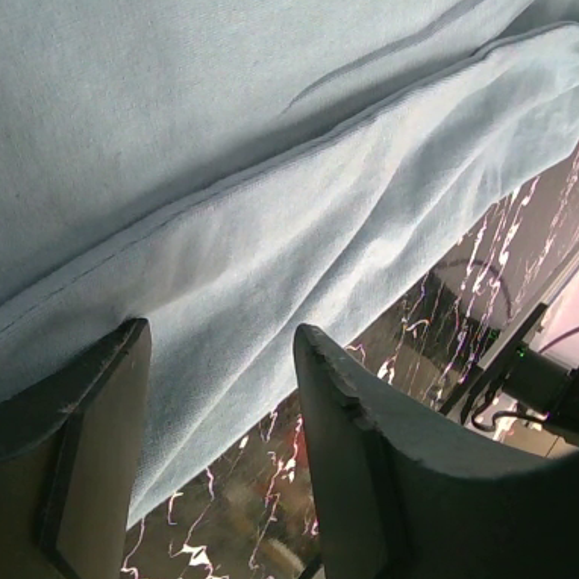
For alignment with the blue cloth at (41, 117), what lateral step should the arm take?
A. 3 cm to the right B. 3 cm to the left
B.
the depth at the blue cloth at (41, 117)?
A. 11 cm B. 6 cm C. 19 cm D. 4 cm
A.
